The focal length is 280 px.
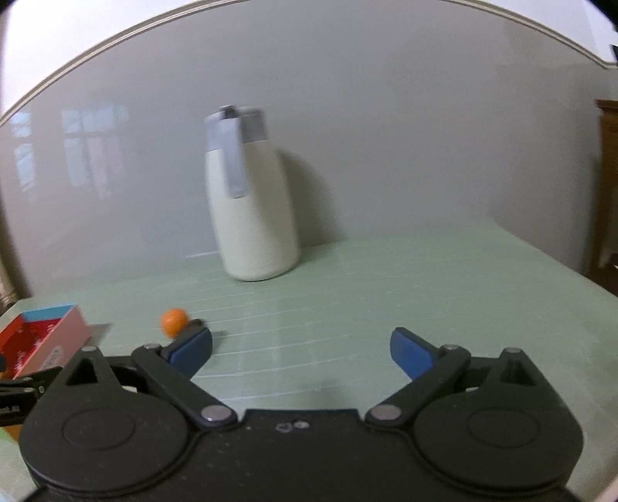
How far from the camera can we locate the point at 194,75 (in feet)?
1.41

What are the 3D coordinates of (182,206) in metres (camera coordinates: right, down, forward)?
(-0.239, -0.113, 0.523)

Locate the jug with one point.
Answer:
(252, 193)

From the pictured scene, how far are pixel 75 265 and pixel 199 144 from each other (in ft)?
1.46

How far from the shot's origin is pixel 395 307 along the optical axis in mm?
326

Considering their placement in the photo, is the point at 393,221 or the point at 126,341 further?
the point at 393,221

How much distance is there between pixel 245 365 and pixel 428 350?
219mm

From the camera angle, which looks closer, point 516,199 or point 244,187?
point 244,187

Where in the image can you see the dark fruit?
[197,323]

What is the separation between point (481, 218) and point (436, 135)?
219mm

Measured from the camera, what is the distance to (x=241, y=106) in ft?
1.51

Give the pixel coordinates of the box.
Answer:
(41, 339)

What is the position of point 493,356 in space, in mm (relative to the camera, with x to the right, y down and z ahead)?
(178, 87, 215)

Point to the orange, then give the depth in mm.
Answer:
(174, 321), 312 mm

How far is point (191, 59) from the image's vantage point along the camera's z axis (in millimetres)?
416

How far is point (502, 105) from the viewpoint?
460 millimetres

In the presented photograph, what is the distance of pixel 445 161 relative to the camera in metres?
0.51

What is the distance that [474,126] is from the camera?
1.582 ft

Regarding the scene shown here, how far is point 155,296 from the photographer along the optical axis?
454mm

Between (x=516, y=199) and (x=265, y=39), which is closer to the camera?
(x=265, y=39)

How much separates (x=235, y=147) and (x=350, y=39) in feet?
1.11
